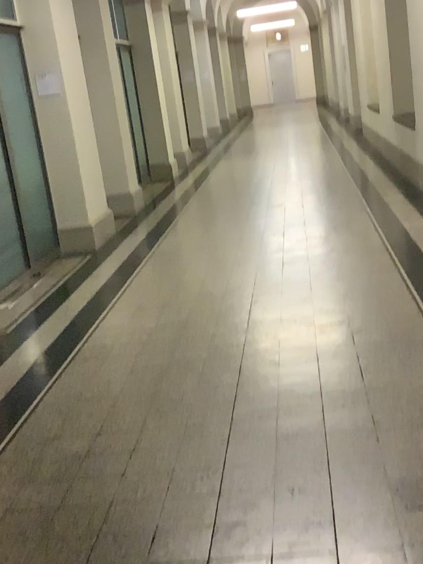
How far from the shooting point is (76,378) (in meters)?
4.29

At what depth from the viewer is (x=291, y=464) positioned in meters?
3.04

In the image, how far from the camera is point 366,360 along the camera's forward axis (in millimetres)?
3973

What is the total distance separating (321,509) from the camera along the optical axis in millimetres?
2707

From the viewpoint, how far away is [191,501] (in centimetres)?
287

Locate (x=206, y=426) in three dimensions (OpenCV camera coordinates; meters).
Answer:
(-0.02, 0.63, 3.48)

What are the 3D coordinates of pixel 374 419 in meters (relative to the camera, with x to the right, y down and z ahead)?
(0.67, 0.57, 3.31)

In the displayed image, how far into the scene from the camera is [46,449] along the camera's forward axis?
3479 millimetres

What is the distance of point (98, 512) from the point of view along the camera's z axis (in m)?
2.89

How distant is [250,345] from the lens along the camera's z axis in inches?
174

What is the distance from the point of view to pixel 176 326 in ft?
16.2
